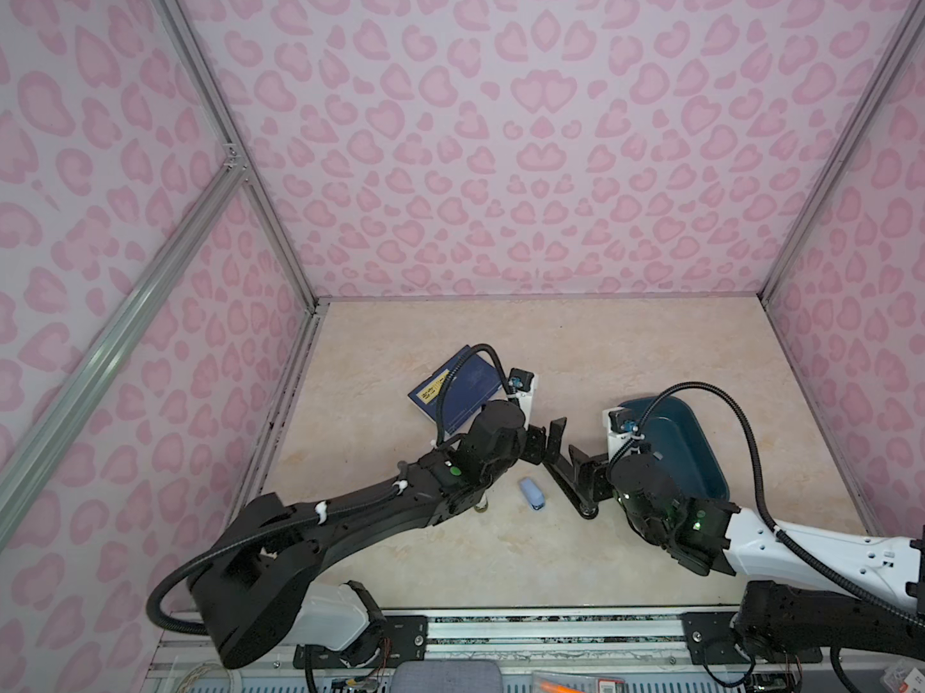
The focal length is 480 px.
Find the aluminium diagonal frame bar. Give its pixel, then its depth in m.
(136, 313), 0.673 m
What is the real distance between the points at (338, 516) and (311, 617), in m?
0.143
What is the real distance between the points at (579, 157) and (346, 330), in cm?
68.5
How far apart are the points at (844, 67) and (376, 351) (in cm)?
108.1
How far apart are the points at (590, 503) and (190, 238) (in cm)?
80.9
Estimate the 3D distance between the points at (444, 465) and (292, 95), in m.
0.742
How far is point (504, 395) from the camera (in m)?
1.048
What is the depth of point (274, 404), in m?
1.097
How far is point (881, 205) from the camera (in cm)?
88.4
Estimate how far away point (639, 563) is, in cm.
83.3
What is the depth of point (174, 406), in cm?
80.2
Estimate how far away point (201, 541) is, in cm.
86.2
